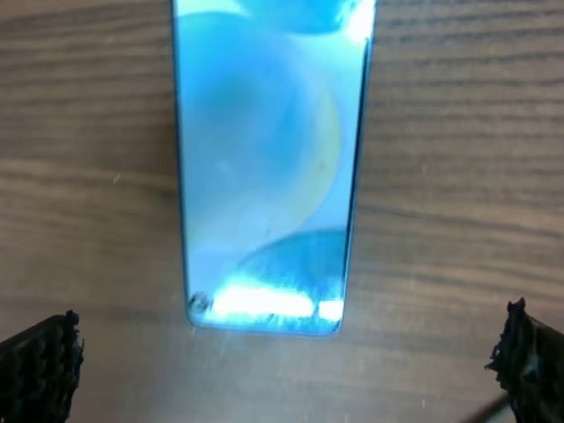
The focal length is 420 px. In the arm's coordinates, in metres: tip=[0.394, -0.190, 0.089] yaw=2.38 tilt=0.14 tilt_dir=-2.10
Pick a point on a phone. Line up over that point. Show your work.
Phone: at (271, 26)
Spot straight below the gripper: (282, 209)
Offset right in the image: about -0.005 m
Offset up in the image: about 0.073 m
Image right, in the arm's axes = (cos(yaw), sin(yaw)) = (cos(2.38), sin(2.38)) = (-0.724, 0.690)
Image up, in the arm's axes = (-sin(yaw), cos(yaw)) = (-0.690, -0.724)
Move = offset right * image right + offset up * image up = -0.005 * (-0.724, 0.690) + 0.073 * (-0.690, -0.724) = (-0.047, -0.056) m
Target = tip + move = (0.394, -0.190) + (-0.047, -0.056) = (0.347, -0.246) m
Distance to move = sqrt((-0.047)^2 + (-0.056)^2) = 0.073 m
Lined up to begin with (within 0.02 m)? 0.073 >= 0.02, so no
